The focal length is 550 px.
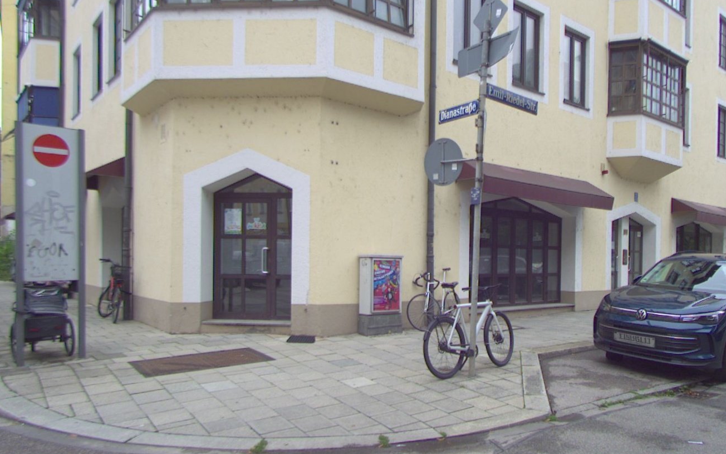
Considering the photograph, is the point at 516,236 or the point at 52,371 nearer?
the point at 52,371

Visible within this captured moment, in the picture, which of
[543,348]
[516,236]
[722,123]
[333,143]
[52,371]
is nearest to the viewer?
[52,371]

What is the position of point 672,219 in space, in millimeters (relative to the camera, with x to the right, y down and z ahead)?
(9874, -256, 16933)

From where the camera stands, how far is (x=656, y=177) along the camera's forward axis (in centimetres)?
1587

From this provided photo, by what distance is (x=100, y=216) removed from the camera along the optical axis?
13.9m

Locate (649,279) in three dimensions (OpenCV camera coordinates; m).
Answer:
(4.60, 0.81, 8.52)

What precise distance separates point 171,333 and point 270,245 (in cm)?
214

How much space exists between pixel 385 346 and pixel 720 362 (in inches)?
178

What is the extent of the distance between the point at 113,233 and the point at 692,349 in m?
12.7

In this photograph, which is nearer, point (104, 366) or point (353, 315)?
point (104, 366)

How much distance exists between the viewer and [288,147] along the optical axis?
935cm

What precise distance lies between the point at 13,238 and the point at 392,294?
5429mm

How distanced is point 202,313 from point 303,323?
1.75 m

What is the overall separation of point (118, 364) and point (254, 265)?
3.14 metres

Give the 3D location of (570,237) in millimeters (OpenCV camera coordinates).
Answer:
(5337, 261, 13839)

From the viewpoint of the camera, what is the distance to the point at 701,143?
18290mm

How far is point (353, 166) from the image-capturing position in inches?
380

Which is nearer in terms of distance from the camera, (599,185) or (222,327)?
(222,327)

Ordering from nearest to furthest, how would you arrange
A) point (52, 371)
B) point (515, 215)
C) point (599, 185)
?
point (52, 371), point (515, 215), point (599, 185)

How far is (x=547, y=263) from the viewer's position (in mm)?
13511

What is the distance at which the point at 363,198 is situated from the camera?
973 cm

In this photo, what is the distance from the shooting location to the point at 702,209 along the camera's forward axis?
53.9 ft

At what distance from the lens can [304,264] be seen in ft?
30.2
